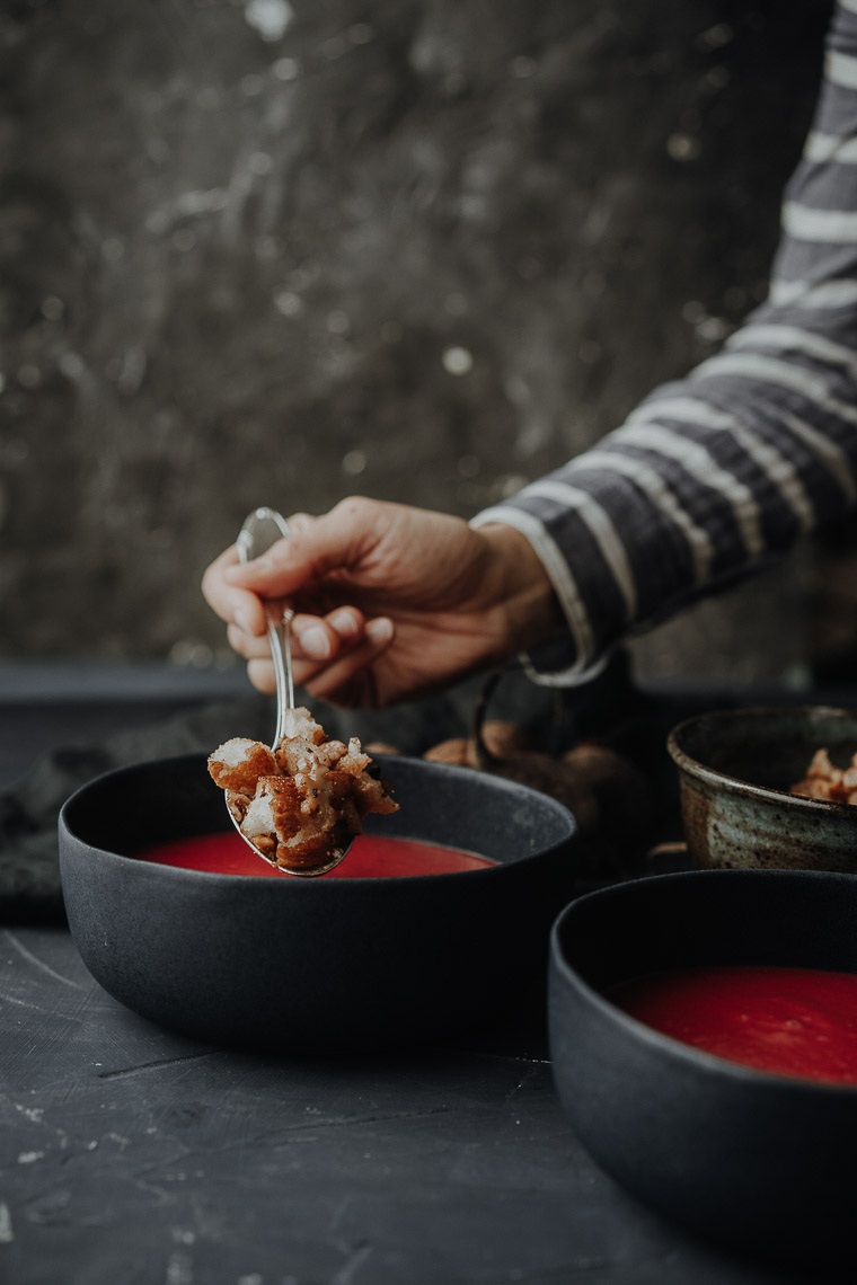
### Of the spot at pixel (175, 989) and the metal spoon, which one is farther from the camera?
The metal spoon.

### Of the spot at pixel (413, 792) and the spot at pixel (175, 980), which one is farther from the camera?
The spot at pixel (413, 792).

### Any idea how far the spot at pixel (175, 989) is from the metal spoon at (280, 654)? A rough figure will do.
16 cm.

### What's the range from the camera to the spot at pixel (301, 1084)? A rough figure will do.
43 cm.

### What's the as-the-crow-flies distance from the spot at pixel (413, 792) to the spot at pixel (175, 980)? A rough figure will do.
12 cm.

